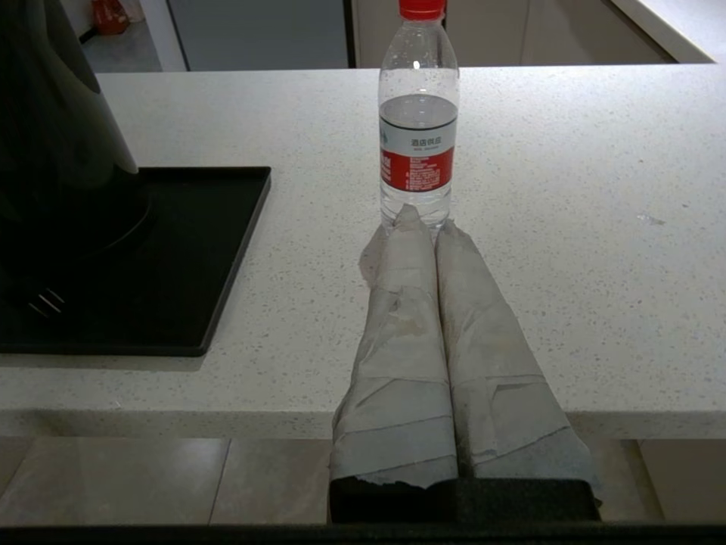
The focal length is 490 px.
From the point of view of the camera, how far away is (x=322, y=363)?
0.352 m

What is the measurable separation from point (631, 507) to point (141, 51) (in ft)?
10.672

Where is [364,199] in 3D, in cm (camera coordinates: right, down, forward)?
(0.3, -7.4, 49.5)

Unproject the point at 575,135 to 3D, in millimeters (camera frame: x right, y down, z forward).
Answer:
(253, -162, 559)

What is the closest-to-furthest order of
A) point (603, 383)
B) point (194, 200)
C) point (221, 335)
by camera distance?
point (603, 383) → point (221, 335) → point (194, 200)

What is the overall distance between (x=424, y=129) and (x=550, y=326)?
0.582 feet

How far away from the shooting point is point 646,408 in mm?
308

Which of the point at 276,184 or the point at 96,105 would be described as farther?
the point at 276,184

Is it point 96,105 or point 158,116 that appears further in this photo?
point 158,116

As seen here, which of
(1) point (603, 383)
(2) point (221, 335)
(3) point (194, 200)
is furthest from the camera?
(3) point (194, 200)

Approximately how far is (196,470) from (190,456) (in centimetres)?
4.5

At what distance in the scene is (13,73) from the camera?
34.2 centimetres

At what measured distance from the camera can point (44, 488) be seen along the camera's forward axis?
1.115 meters

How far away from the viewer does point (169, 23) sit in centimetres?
172.8

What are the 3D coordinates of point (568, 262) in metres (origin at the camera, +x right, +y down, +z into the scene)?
(0.178, -0.009, 0.408)

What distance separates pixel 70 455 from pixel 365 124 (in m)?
1.070

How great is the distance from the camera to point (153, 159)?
22.72 inches

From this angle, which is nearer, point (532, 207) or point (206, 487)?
point (532, 207)

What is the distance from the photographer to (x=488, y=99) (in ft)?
2.105

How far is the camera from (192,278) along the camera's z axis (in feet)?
1.371

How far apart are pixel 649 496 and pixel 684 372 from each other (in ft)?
2.706

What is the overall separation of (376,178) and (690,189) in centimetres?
32.3

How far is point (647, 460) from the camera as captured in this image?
1012 mm
